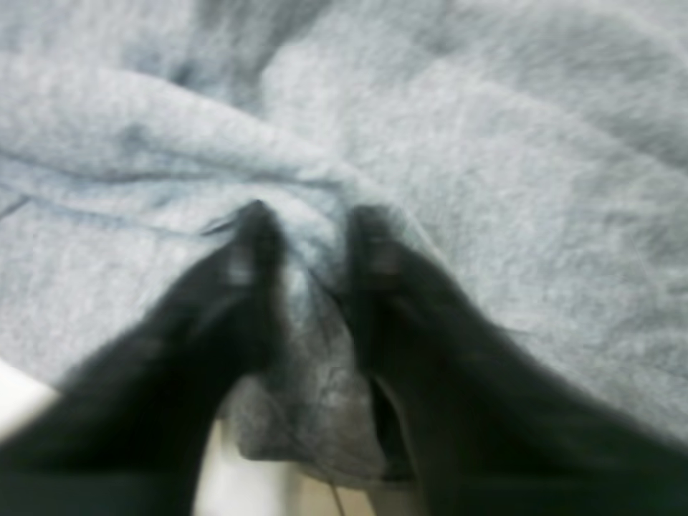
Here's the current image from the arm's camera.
Say the depth of the spot at pixel (x=671, y=221). Use a full sentence.
Answer:
In this image, the depth of the spot at pixel (x=671, y=221) is roughly 15.9 cm.
Looking at this photo, what's the depth of the t-shirt seen at (x=494, y=216)? Use a full sentence.
Answer:
Relative to the camera, the t-shirt seen at (x=494, y=216) sits at a depth of 14.7 cm.
Work out how far the t-shirt seen at (x=494, y=216) is from the spot at pixel (x=472, y=261). Use a full sentence.
Answer:
The real-world distance between the t-shirt seen at (x=494, y=216) and the spot at pixel (x=472, y=261) is approximately 1.9 cm.
What is the distance between the spot at pixel (x=399, y=109) and the spot at pixel (x=671, y=221), measured point to point? Use a full sentence.
Answer:
The spot at pixel (x=399, y=109) and the spot at pixel (x=671, y=221) are 11.5 cm apart.
If I drew a straight line from the spot at pixel (x=529, y=231) to the spot at pixel (x=650, y=294), how long would it be? Use a full sentence.
Answer:
Going straight from the spot at pixel (x=529, y=231) to the spot at pixel (x=650, y=294) covers 5.6 cm.
The spot at pixel (x=554, y=247) from the spot at pixel (x=381, y=131), distance? Use a full sentence.
Answer:
A string stretched from the spot at pixel (x=554, y=247) to the spot at pixel (x=381, y=131) would measure 7.7 cm.
distance from camera to the spot at pixel (x=650, y=294)? Use a full sentence.
Answer:
The picture puts the spot at pixel (x=650, y=294) at a depth of 15.8 cm.
What's the camera's distance to the spot at pixel (x=529, y=231)? Use a full sentence.
Answer:
The distance from the camera to the spot at pixel (x=529, y=231) comes out to 14.9 cm.
